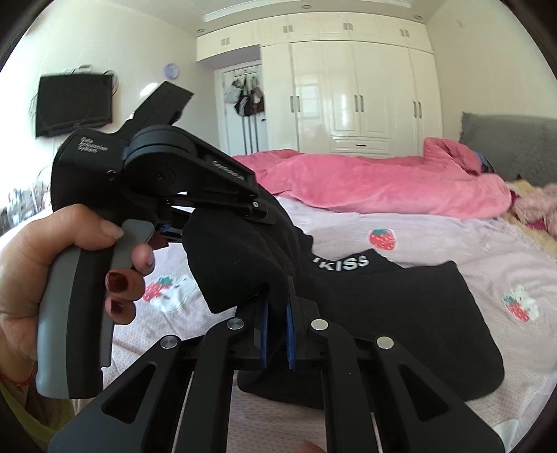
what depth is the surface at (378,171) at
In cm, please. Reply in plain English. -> Measured from the camera, the surface at (378,171) is 52.9 cm away.
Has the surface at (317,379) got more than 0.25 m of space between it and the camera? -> No.
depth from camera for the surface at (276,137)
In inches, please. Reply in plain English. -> In camera coordinates, the surface at (276,137) has a depth of 103.2 in.
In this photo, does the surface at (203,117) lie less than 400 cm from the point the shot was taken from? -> Yes.
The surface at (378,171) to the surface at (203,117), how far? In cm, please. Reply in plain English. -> The real-world distance between the surface at (378,171) and the surface at (203,117) is approximately 311.4 cm.
